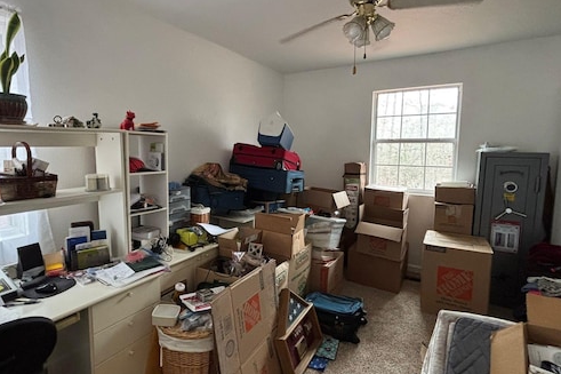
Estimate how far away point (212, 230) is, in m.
2.302
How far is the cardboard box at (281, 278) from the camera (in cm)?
225.2
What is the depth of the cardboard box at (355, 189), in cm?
351.0
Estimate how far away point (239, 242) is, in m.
2.369
